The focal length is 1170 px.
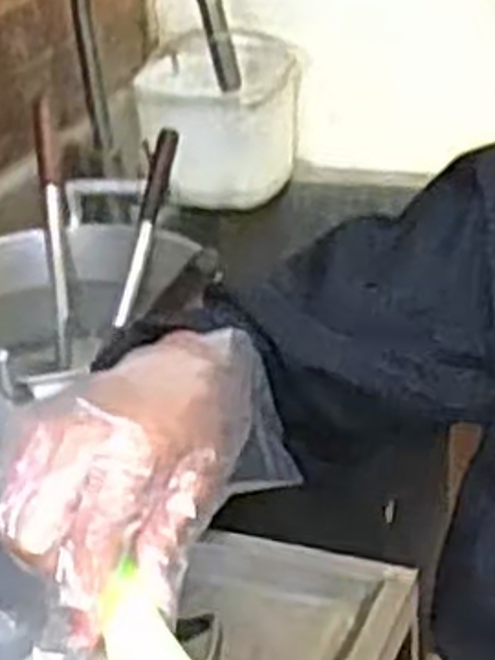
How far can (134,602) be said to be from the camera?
16.33 inches

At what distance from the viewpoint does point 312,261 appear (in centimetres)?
70.8

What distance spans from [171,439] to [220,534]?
0.897 metres

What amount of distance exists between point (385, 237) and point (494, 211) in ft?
0.206

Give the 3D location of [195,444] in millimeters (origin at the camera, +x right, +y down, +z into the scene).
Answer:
(-20, 45, 454)

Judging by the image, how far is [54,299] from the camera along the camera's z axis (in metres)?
1.247

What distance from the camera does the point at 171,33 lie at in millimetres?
1828

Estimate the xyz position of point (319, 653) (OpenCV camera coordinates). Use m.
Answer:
(0.066, 0.293, 1.039)

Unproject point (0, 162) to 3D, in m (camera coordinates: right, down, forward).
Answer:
(-0.314, -0.211, 1.506)

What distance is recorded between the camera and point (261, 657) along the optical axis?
104.6 centimetres

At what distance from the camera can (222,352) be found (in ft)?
1.842

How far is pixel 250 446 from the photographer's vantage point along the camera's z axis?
1.807 ft

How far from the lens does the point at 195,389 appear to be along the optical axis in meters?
0.473

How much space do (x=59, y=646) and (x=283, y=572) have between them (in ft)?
2.699

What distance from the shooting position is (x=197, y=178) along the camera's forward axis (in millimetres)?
1682
